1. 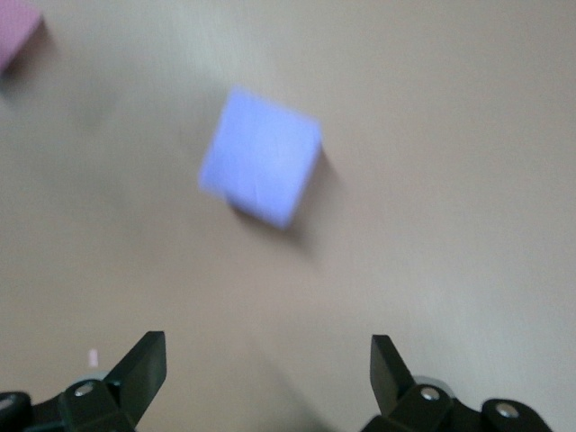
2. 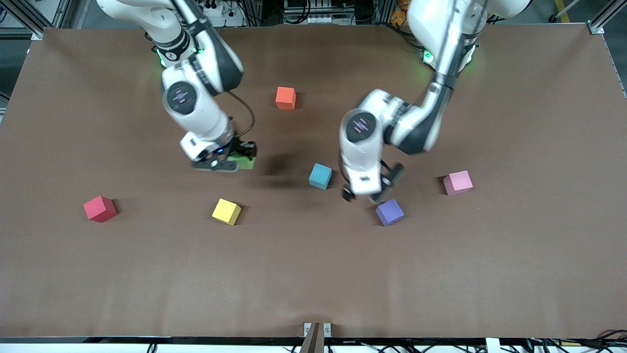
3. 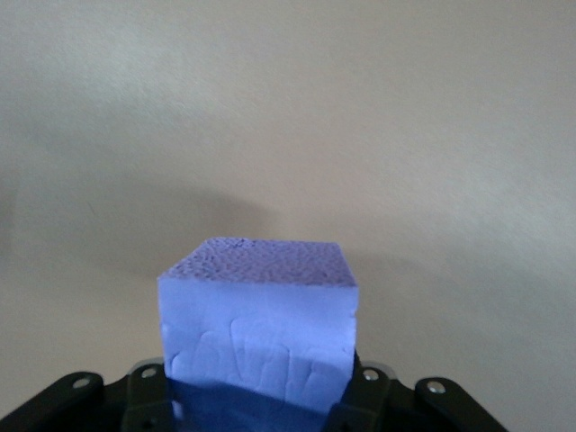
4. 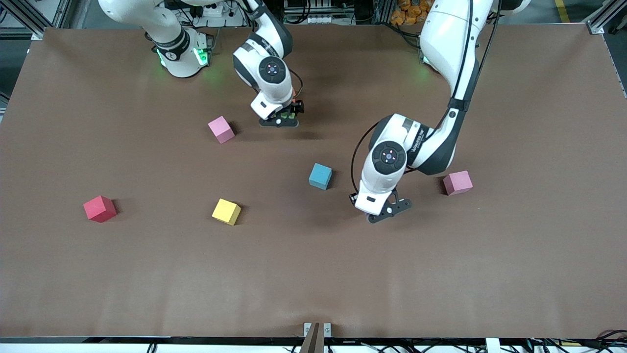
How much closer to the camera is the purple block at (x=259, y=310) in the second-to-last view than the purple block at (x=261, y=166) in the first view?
10.3 cm
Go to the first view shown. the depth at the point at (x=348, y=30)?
approximately 26.4 cm
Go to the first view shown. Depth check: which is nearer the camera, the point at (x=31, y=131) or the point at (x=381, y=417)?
the point at (x=381, y=417)
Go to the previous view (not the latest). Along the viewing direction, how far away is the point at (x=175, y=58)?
approximately 22.3 cm
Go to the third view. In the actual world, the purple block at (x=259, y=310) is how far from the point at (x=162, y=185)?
approximately 16.0 cm
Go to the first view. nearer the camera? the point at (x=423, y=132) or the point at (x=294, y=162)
the point at (x=294, y=162)
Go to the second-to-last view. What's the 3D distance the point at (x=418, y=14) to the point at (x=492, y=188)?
approximately 12.0 cm
